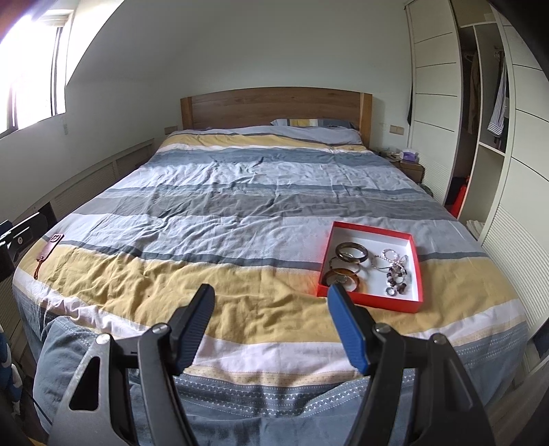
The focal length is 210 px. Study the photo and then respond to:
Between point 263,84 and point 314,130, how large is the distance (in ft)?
2.268

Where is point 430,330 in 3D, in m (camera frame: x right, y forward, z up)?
(0.278, 0.260, -0.174)

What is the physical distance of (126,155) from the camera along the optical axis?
160.9 cm

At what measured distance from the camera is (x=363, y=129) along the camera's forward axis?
1695mm

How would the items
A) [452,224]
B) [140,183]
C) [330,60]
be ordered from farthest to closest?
[330,60] > [140,183] > [452,224]

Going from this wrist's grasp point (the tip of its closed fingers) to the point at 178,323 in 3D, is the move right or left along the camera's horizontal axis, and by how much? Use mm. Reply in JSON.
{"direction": "left", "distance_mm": 41}

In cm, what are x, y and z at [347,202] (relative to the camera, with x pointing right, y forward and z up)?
(25.7, 67.4, 9.6)

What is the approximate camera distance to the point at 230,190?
77.0cm

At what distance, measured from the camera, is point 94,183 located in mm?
1249

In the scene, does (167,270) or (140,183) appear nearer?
(167,270)

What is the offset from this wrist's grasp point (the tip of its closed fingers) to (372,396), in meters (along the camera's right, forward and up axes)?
(0.030, -0.086, -0.013)

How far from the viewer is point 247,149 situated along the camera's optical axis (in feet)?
4.413

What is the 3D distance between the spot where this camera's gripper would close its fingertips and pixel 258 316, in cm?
22.9

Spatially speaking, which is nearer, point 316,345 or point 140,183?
point 316,345

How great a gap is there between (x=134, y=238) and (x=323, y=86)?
6.415ft

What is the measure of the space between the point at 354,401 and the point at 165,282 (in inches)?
15.69

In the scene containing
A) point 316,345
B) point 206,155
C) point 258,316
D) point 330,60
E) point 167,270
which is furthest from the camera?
point 330,60

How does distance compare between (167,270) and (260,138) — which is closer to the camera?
(167,270)

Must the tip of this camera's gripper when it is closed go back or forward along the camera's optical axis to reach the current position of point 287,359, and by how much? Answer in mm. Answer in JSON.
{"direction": "forward", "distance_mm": 132}

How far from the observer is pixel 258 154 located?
1229 millimetres

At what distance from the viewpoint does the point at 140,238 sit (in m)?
0.499

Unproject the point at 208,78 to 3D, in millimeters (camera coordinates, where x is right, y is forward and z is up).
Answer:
(-615, 1604, 1500)

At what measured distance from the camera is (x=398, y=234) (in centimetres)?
45.0

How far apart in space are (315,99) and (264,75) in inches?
20.96

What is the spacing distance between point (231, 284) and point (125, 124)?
6.781 ft

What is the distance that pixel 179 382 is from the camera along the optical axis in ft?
0.714

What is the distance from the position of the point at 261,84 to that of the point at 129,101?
4.334ft
